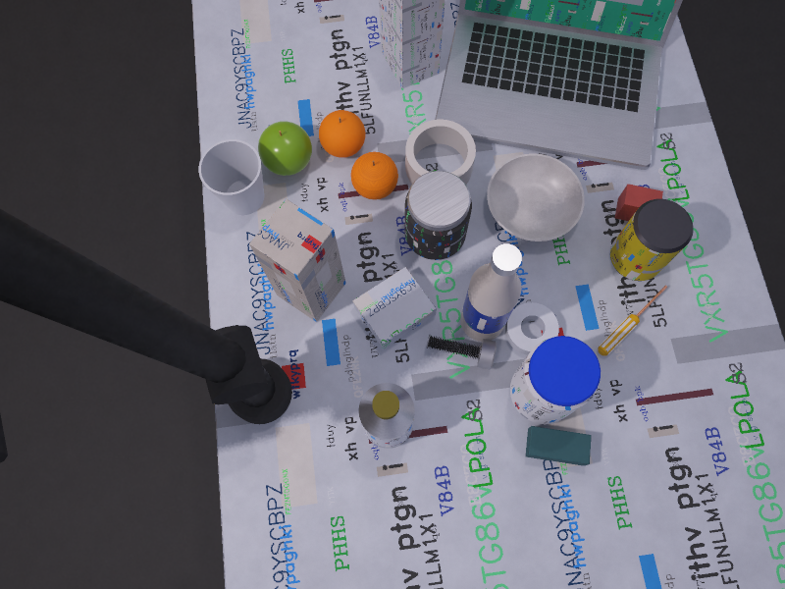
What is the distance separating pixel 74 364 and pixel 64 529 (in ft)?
1.229

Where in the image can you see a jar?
(555, 380)

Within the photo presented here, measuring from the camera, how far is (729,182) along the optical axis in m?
1.000

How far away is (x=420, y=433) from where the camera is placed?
0.892 metres

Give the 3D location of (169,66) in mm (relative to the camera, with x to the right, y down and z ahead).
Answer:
(-619, -633, 1925)

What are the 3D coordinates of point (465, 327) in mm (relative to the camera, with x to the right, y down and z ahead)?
(96, 43, 915)

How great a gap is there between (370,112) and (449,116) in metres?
0.120

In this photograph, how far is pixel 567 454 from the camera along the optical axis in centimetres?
85.5

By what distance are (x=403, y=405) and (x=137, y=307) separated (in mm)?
360

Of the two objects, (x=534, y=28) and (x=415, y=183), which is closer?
(x=415, y=183)

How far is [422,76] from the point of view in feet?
3.442

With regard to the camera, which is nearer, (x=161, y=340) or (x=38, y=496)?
(x=161, y=340)

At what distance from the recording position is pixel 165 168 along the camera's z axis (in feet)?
5.986

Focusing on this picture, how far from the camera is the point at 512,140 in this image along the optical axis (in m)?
1.012

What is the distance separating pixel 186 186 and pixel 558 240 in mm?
1152

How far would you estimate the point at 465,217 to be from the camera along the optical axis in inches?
34.70

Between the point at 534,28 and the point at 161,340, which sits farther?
the point at 534,28

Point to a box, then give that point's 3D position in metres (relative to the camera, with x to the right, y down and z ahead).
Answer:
(300, 259), at (-0.102, -0.039, 0.772)

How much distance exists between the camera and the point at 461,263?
0.965 meters
